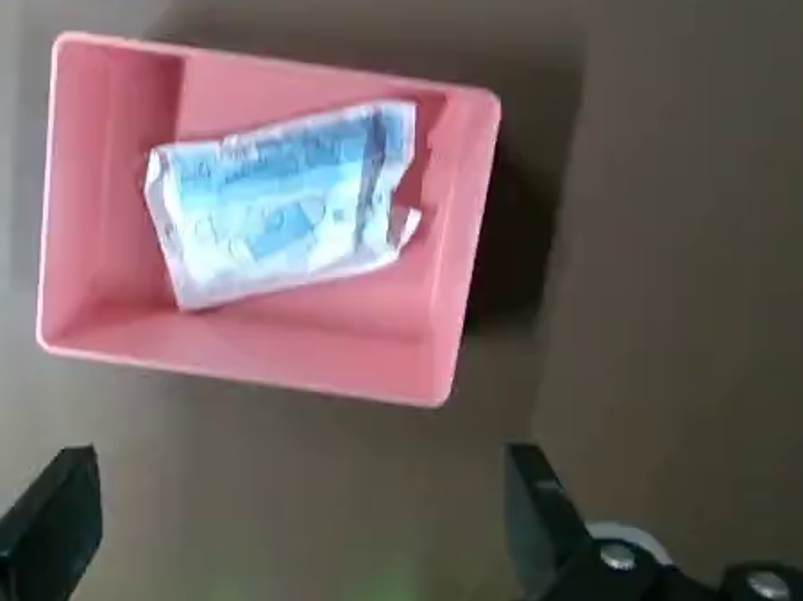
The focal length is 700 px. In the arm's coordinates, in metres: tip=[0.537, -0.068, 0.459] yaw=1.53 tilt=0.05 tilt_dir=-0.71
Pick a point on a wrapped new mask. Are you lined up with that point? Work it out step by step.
Wrapped new mask: pixel (279, 203)
Spot straight below the gripper: (353, 194)
Offset right in the picture ≈ -0.062 m
Offset up in the picture ≈ -0.007 m
Picture right, in the arm's axes = (cos(yaw), sin(yaw)) = (cos(1.53), sin(1.53)) = (0.041, 0.999)
Picture up, in the arm's axes = (-sin(yaw), cos(yaw)) = (-0.999, 0.041)
Move = offset right × picture right + offset up × picture up = -0.062 × (0.041, 0.999) + (-0.007) × (-0.999, 0.041) = (0.004, -0.062) m
New position = tip + move = (0.537, -0.068) + (0.004, -0.062) = (0.541, -0.130) m
Length of the move = √(0.004² + (-0.062)²) = 0.062 m
Lined up (within 0.02 m)? 0.062 ≥ 0.02, so no
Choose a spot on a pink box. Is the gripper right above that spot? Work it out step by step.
Pink box: pixel (245, 356)
Spot straight below the gripper: (353, 194)
Offset right in the picture ≈ -0.088 m
Offset up in the picture ≈ -0.126 m
Picture right, in the arm's axes = (cos(yaw), sin(yaw)) = (cos(1.53), sin(1.53)) = (0.041, 0.999)
Picture up, in the arm's axes = (-sin(yaw), cos(yaw)) = (-0.999, 0.041)
Move = offset right × picture right + offset up × picture up = -0.088 × (0.041, 0.999) + (-0.126) × (-0.999, 0.041) = (0.122, -0.093) m
New position = tip + move = (0.537, -0.068) + (0.122, -0.093) = (0.659, -0.161) m
Length of the move = √(0.122² + (-0.093)²) = 0.153 m
Lined up (within 0.02 m)? 0.153 ≥ 0.02, so no
